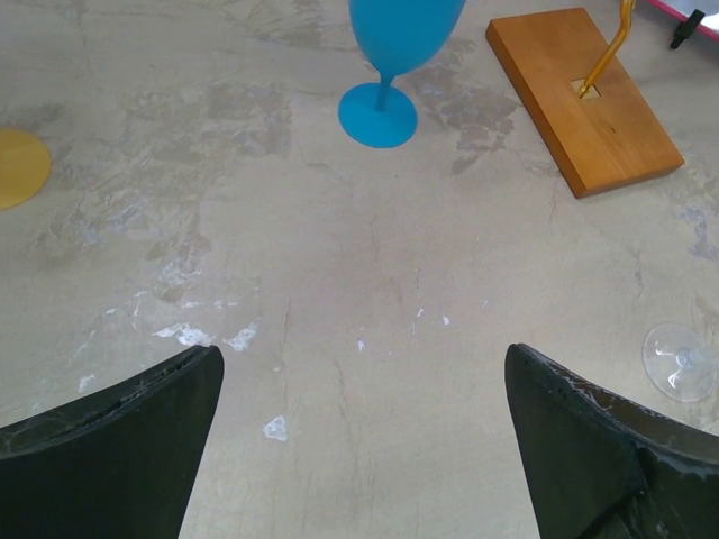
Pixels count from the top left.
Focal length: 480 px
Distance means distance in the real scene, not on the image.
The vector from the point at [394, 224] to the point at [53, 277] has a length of 10.3 in.
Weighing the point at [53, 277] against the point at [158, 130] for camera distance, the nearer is the point at [53, 277].
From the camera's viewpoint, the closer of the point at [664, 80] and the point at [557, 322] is the point at [557, 322].
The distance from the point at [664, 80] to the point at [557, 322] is 13.2 in.
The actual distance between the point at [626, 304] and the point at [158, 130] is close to 16.9 in.
